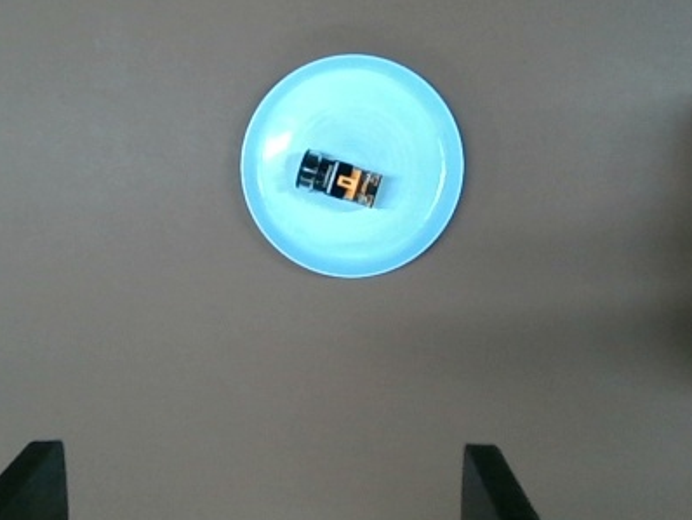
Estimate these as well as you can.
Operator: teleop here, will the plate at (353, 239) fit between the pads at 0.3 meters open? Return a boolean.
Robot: true
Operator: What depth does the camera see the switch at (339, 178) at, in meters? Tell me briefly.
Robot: The switch at (339, 178) lies at roughly 0.544 meters from the camera.
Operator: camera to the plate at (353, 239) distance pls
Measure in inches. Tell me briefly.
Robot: The camera sees the plate at (353, 239) at a depth of 22.9 inches.
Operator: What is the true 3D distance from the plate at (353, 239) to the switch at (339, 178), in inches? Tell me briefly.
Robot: The distance of the plate at (353, 239) from the switch at (339, 178) is about 2.5 inches.
